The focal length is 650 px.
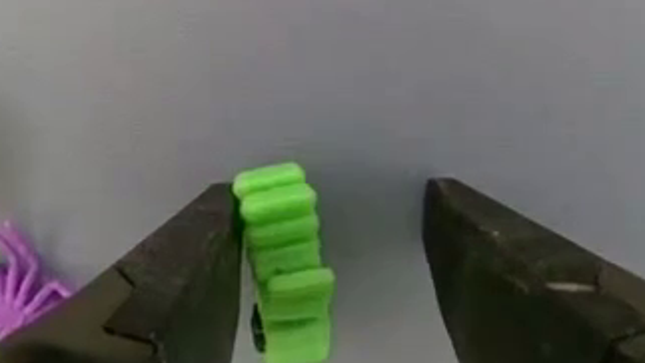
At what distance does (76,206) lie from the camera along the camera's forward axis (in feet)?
0.36

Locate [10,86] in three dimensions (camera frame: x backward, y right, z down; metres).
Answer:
(-0.104, -0.052, -0.016)

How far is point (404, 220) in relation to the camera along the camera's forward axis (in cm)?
10.9

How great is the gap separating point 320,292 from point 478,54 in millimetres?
44

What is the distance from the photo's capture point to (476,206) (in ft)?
0.32

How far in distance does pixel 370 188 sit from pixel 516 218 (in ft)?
0.08

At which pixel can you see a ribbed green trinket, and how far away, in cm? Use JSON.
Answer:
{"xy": [284, 260], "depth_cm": 10.2}

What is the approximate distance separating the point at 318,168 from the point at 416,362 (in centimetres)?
3.8

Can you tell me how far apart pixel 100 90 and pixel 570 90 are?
0.07 meters

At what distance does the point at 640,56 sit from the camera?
100 mm

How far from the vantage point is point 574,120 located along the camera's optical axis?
103 mm

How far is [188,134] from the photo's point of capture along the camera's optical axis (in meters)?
0.11

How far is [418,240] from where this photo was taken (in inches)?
4.31

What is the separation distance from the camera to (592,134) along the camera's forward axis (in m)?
0.10

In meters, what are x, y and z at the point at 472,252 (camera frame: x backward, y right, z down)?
(-0.090, 0.020, 0.009)
